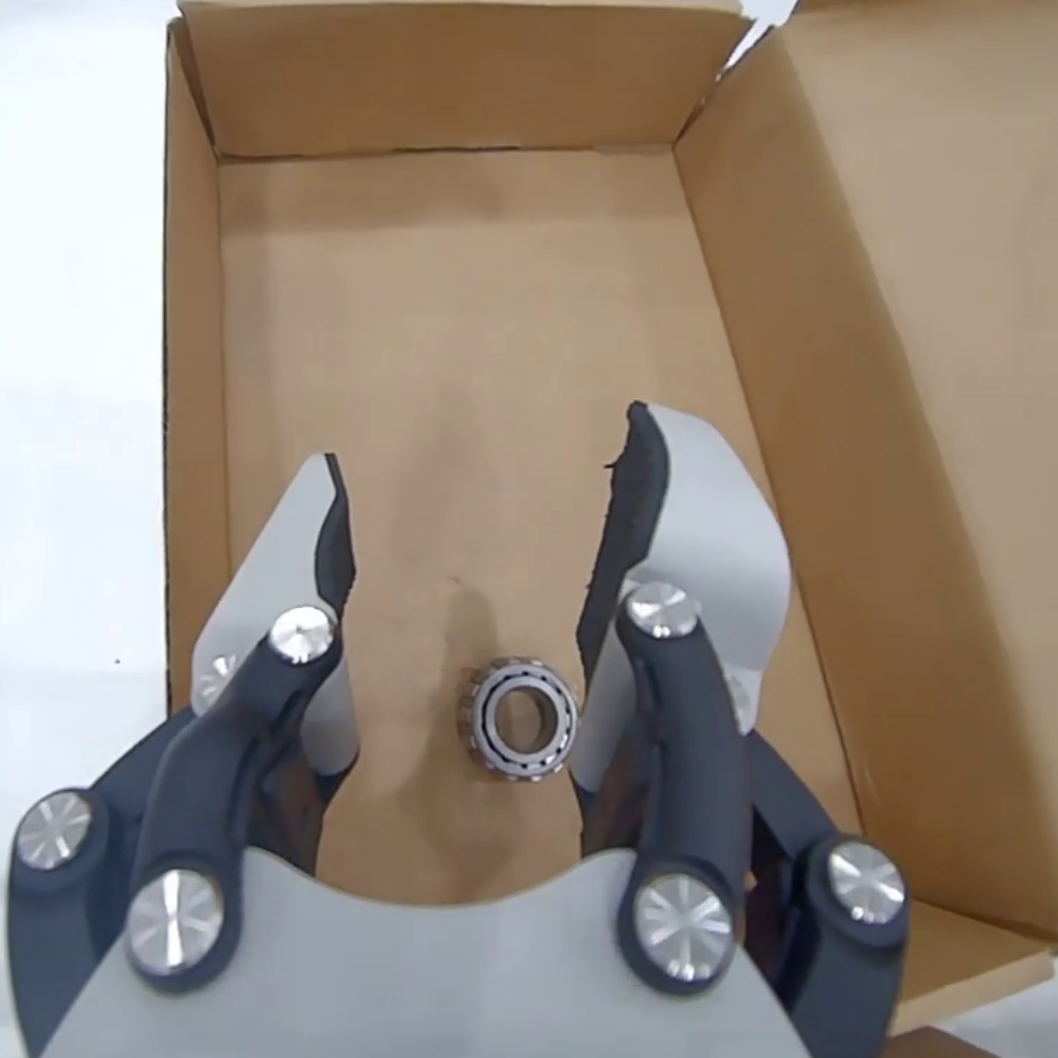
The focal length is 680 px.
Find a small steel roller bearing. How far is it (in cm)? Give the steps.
Pixel: (522, 722)
Edge pixels: (496, 773), (542, 662)
Size in the image = √((542 − 496)² + (773 − 662)²) = 120 px
Actual size ≈ 3.5 cm
Depth = focal length × actual size / size in the image = 680 × 3.5 / 120 = 19.8 cm
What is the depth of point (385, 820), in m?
0.20
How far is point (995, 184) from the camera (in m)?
0.21
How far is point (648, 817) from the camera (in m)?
0.06
